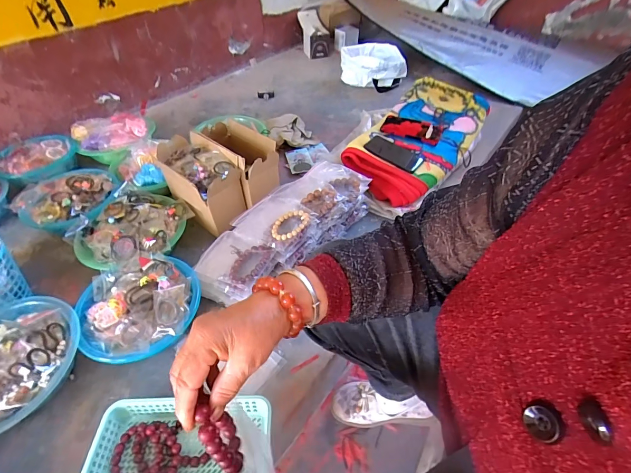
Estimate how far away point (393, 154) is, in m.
0.940
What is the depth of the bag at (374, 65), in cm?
139.9
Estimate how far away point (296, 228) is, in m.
0.676
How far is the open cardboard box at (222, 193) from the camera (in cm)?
85.0
